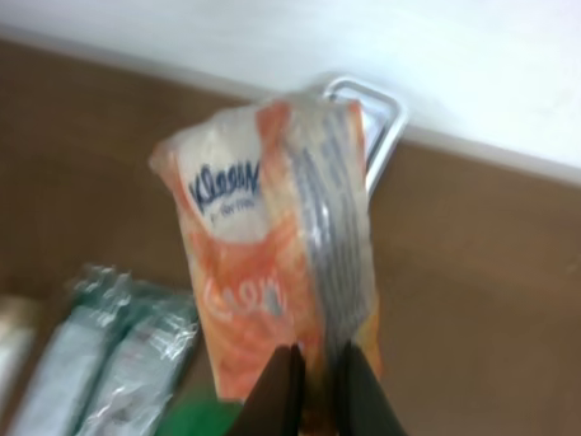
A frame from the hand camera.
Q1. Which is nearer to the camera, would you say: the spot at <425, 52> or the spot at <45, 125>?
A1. The spot at <425, 52>

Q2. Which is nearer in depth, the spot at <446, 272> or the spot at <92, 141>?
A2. The spot at <446, 272>

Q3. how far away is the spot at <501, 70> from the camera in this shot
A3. 37.8 centimetres

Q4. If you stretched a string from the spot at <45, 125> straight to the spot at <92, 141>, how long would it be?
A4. 7.7 centimetres

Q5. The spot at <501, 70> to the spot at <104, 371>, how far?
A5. 47.8 centimetres

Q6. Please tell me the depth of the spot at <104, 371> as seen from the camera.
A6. 40.8 centimetres

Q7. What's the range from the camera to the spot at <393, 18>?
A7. 37.3 centimetres

